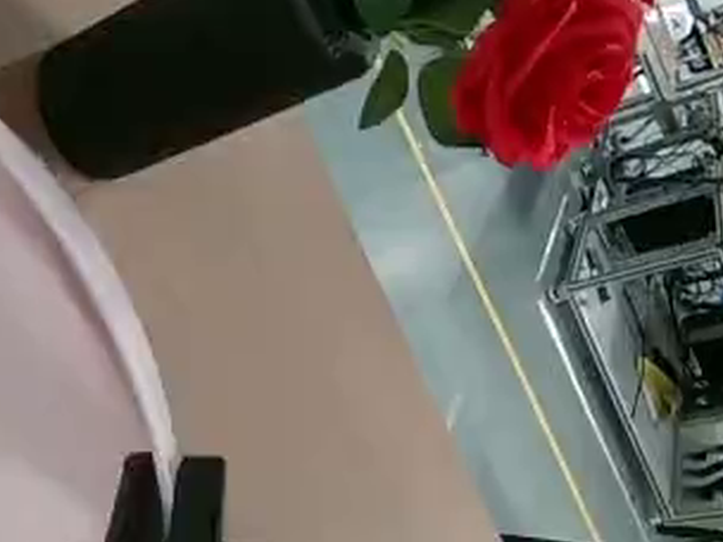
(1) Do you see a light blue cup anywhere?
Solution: no
(2) Does the spot at pixel (538,58) or the spot at pixel (317,186) sit farther from the camera? Answer in a sentence.
Solution: When the spot at pixel (538,58) and the spot at pixel (317,186) are compared by camera distance, the farther is the spot at pixel (317,186).
(3) checking depth order, the spot at pixel (241,524) or the spot at pixel (379,405) nearer the camera? Answer in a sentence.
Solution: Of the spot at pixel (241,524) and the spot at pixel (379,405), nearest the camera position is the spot at pixel (241,524).
